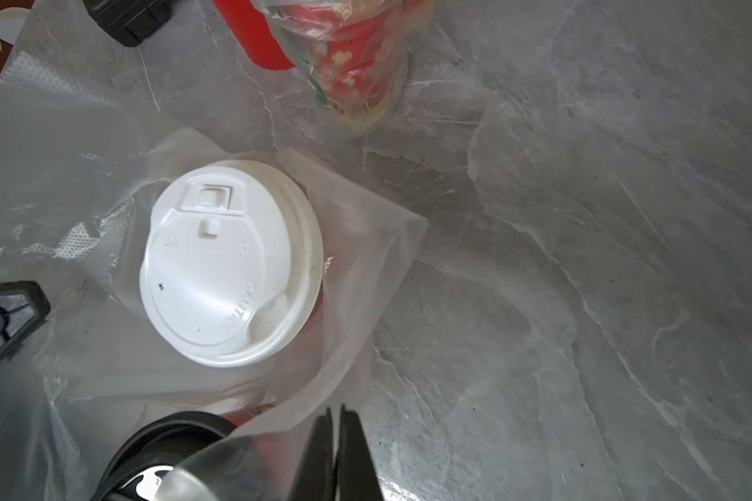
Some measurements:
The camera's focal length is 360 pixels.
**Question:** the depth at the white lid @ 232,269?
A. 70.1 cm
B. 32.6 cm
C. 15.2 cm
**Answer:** C

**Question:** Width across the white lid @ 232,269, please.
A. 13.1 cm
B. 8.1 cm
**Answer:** B

